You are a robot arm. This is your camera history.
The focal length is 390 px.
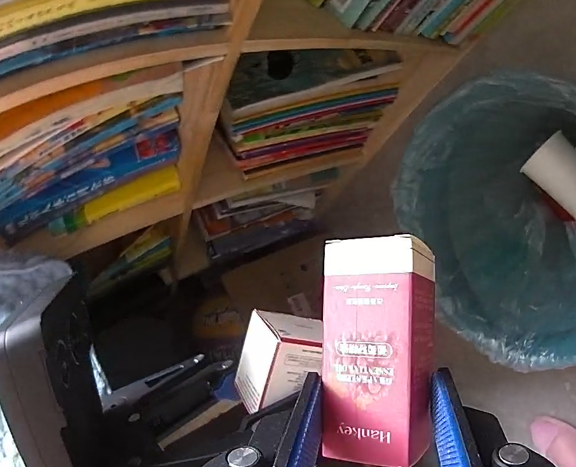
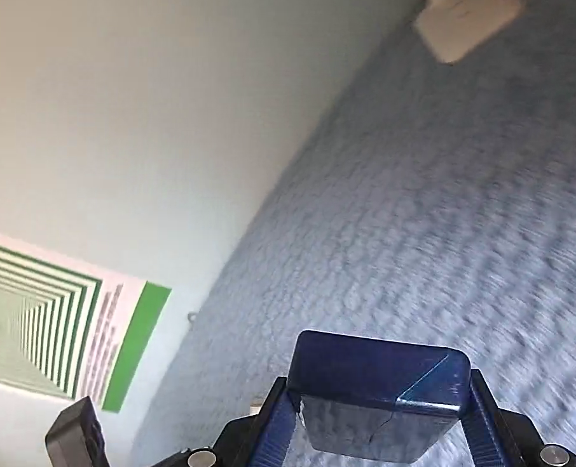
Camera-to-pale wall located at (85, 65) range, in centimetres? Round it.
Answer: 43
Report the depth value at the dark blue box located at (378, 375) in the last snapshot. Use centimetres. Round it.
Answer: 10
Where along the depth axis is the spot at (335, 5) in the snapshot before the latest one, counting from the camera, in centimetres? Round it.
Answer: 38
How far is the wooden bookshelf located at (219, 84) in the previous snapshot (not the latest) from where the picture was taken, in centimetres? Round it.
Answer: 36
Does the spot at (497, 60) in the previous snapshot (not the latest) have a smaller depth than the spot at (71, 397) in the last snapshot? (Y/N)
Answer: Y.
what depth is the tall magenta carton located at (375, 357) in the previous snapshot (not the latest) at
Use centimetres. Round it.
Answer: 10
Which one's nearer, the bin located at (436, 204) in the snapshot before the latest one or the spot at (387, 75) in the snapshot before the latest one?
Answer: bin located at (436, 204) in the snapshot before the latest one
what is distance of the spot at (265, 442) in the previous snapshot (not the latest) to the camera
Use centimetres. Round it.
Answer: 8
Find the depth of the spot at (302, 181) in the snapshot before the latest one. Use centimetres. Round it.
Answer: 75
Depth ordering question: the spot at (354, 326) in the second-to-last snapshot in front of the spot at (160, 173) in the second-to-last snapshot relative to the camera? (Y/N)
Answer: Y.
